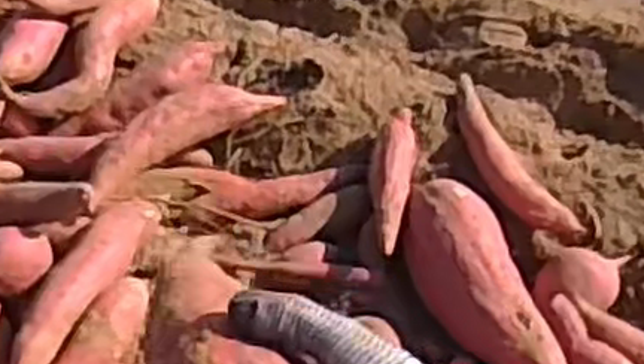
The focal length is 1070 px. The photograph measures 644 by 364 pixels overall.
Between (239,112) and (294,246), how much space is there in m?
0.193

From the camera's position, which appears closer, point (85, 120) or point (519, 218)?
point (519, 218)

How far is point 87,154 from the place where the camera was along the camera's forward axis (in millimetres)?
1224

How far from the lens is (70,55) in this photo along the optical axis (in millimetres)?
1318

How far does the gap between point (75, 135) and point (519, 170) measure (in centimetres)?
52.7

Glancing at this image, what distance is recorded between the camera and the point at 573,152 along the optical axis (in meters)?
1.206

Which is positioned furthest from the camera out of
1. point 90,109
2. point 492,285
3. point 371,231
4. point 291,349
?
point 90,109

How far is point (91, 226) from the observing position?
110.9 centimetres

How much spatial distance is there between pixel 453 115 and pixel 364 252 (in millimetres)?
211

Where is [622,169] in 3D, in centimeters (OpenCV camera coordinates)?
(33.1, -1.4, 116.8)

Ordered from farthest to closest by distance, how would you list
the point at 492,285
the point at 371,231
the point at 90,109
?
the point at 90,109 > the point at 371,231 > the point at 492,285

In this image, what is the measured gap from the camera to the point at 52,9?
127.3cm

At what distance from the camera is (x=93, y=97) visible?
1.271 meters

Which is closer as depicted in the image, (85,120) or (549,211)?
(549,211)

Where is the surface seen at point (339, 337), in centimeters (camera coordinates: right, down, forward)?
(0.7, 6.7, 46.1)

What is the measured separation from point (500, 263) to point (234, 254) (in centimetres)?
28.4

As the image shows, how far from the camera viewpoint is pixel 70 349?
992 millimetres

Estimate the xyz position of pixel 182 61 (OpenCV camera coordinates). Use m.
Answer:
(-0.169, -0.145, 1.291)

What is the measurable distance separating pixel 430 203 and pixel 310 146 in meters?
0.213

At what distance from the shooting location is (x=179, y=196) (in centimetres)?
119.8

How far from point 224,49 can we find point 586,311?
1.822 feet

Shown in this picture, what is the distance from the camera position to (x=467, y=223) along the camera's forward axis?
1.059 m

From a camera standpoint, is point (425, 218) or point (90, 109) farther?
point (90, 109)
